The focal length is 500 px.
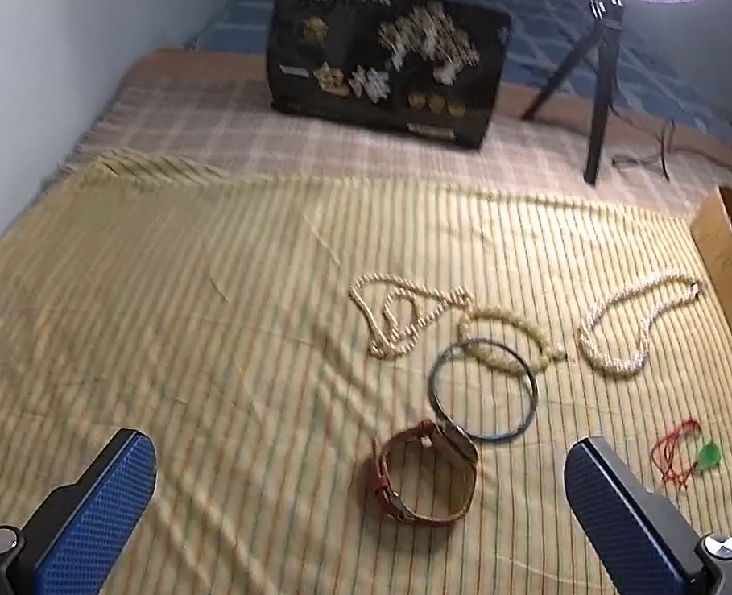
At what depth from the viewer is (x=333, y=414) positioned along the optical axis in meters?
0.28

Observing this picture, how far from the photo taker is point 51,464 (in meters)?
0.23

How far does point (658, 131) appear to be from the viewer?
61.0cm

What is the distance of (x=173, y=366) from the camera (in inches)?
11.32

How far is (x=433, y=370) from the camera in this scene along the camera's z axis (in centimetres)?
30.8

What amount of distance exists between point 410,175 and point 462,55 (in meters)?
0.13

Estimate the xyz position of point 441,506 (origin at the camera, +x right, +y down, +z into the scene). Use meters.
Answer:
(0.042, 0.116, 0.256)

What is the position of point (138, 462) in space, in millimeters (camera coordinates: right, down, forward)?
(-50, 36, 97)

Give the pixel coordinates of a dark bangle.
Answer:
[485, 390]

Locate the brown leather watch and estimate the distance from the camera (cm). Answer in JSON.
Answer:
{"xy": [424, 483], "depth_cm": 26.3}

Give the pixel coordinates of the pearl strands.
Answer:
(403, 312)

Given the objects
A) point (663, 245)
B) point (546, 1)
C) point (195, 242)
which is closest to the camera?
point (195, 242)

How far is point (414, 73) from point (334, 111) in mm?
91

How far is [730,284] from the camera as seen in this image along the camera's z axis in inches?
14.13

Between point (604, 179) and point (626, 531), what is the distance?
1.654 ft

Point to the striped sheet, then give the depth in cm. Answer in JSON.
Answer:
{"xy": [193, 353], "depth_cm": 29.6}

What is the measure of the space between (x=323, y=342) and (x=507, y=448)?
0.13 metres

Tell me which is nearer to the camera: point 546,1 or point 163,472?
point 163,472

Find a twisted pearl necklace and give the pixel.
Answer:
(636, 328)

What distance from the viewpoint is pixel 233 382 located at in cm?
28.6

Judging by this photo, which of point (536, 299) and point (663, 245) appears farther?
point (663, 245)

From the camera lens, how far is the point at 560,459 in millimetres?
276
